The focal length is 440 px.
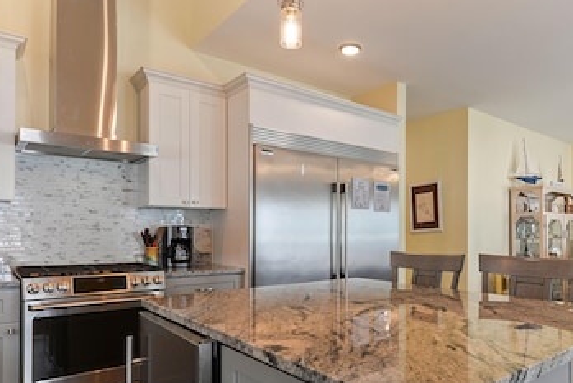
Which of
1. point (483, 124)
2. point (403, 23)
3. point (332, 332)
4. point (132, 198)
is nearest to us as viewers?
point (332, 332)

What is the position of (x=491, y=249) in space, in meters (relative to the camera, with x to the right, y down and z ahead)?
(2.35, 0.66, 4.76)

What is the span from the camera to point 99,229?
339 centimetres

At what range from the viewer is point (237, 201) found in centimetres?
339

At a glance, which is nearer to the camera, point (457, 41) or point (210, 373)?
point (210, 373)

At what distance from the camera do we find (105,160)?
11.3 feet

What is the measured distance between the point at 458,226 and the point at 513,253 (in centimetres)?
108

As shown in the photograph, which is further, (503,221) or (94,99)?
(503,221)

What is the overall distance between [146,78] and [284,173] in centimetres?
115

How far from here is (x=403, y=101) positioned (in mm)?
4084

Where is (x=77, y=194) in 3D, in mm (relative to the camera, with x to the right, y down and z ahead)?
(-1430, 42, 3341)

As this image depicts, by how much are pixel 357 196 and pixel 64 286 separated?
85.0 inches

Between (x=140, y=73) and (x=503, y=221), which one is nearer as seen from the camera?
(x=140, y=73)

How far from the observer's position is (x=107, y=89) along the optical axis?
3.24m

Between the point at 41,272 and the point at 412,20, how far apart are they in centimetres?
273

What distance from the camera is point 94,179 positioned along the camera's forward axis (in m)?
3.41

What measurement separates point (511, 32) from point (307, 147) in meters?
1.64

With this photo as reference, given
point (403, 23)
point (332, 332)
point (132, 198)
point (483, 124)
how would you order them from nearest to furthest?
1. point (332, 332)
2. point (403, 23)
3. point (132, 198)
4. point (483, 124)

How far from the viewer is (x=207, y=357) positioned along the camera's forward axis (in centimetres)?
122

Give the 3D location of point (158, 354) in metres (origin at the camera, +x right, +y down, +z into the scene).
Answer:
(-0.40, 0.53, 1.46)

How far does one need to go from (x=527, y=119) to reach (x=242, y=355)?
5.06 metres

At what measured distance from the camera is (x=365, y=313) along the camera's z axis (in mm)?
1441

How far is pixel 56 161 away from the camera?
130 inches
